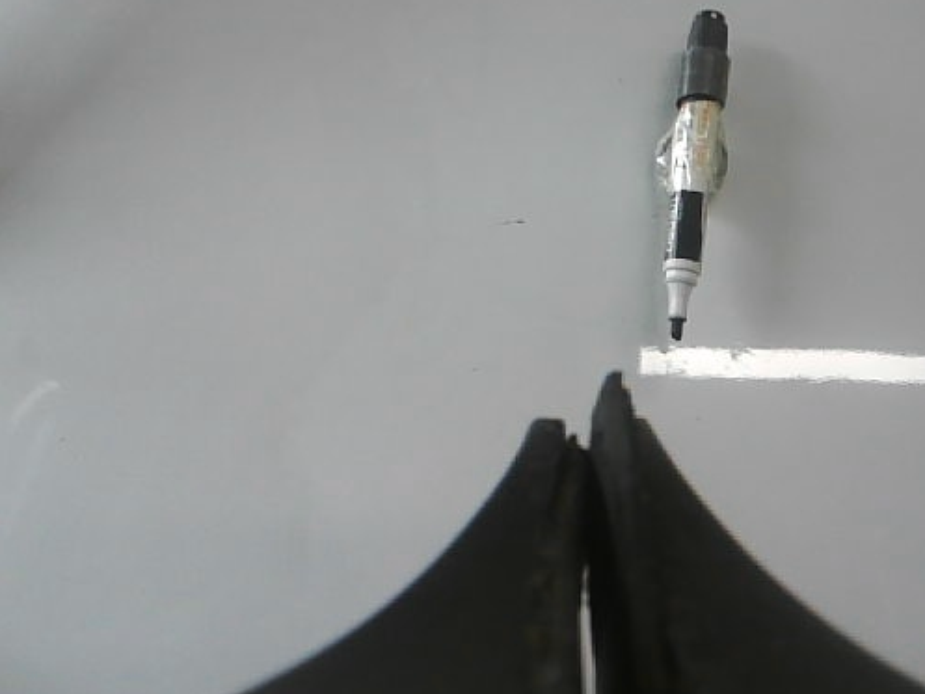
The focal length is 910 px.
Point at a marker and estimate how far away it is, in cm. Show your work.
Location: (689, 170)
Endpoints: (688, 313), (694, 16)
Apparent span = √((694 − 688)² + (313 − 16)²) = 297 px
True span ≈ 12.6 cm
Distance from the camera = focal length × true span ÷ apparent span = 910 × 12.6 ÷ 297 = 38.6 cm
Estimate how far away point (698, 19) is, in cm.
38.3
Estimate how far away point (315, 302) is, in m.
0.372
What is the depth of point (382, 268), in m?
0.375
